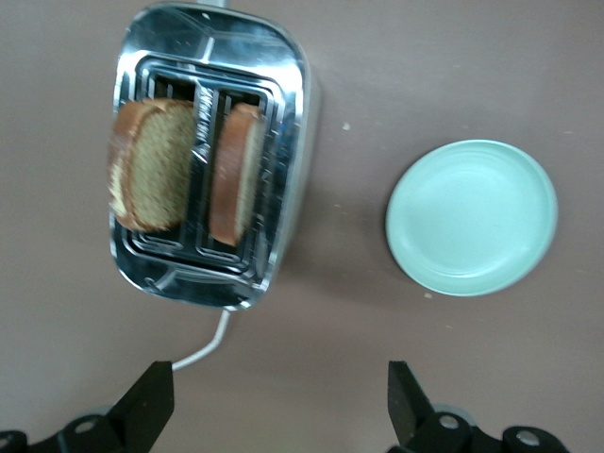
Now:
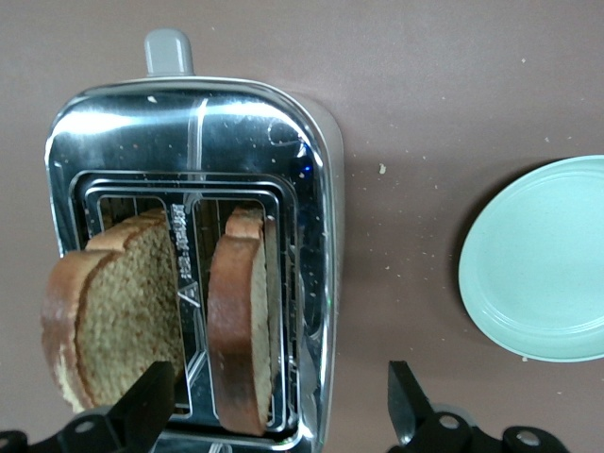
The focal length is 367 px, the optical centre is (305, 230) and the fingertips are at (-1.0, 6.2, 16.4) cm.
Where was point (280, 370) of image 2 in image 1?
[249, 222]
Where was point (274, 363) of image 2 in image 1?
[247, 214]
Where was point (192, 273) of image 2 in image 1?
[206, 138]
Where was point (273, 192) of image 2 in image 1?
[269, 93]
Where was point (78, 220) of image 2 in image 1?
[135, 87]
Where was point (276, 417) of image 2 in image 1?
[238, 256]
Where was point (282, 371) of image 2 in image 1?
[250, 223]
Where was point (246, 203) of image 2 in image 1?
[250, 100]
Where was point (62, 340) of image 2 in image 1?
[122, 147]
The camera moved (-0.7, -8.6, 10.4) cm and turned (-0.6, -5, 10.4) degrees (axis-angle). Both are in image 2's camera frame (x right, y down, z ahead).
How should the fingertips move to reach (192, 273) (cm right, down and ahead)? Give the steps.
In image 1: (206, 138)
Lens distortion: small
Corrected for the turn = (206, 138) rotated by (0.6, 5, -10.4) degrees = (224, 152)
Parallax in y = 152 - 273 = -121 px
Pixels from centre = 152 - 230 = -78 px
Depth = (focal length * move down - pixels from centre * move ahead) / parallax = (367 * (-8.6) - (-78) * 10.4) / (-121) = (-3156.2 - (-811.2)) / (-121) = -2345 / (-121) = 19.4 cm
Right of the camera = (x - centre x) * depth / focal length = (192 - 305) * 19.4 / 367 = -6.0 cm
Down from the camera = (y - centre y) * depth / focal length = (273 - 230) * 19.4 / 367 = 2.3 cm
Offset = (right, down, depth) - fingertips = (-6.0, 2.3, 19.4) - (-1.0, 6.2, 16.4) = (-5.0, -3.9, 3.0) cm
Between the fingers? no
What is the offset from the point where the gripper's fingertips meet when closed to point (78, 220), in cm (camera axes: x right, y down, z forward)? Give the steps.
In image 1: (135, 87)
Lens distortion: small
Corrected for the turn = (135, 87) rotated by (0.6, 5, -10.4) degrees = (150, 117)
Parallax in y = 117 - 220 = -103 px
Pixels from centre = 117 - 230 = -113 px
Depth = (focal length * move down - pixels from centre * move ahead) / parallax = (367 * (-8.6) - (-113) * 10.4) / (-103) = (-3156.2 - (-1175.2)) / (-103) = -1981 / (-103) = 19.2 cm
Right of the camera = (x - centre x) * depth / focal length = (78 - 305) * 19.2 / 367 = -11.9 cm
Down from the camera = (y - centre y) * depth / focal length = (220 - 230) * 19.2 / 367 = -0.5 cm
Offset = (right, down, depth) - fingertips = (-11.9, -0.5, 19.2) - (-1.0, 6.2, 16.4) = (-10.9, -6.7, 2.8) cm
Between the fingers? no
